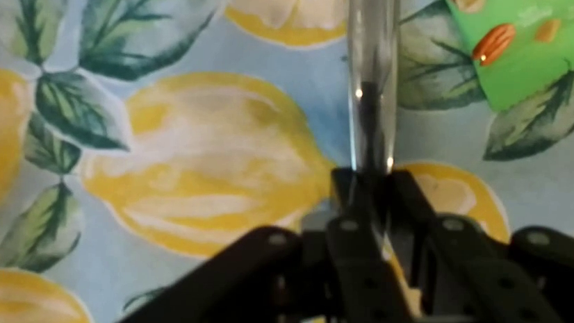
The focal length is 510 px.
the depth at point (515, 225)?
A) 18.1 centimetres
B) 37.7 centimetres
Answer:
A
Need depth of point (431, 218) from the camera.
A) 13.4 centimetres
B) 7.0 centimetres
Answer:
A
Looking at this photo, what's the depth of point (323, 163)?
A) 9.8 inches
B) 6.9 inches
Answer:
B
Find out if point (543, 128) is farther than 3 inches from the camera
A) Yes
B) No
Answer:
A
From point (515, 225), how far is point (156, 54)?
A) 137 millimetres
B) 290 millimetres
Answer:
A
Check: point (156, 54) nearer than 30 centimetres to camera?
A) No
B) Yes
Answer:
B
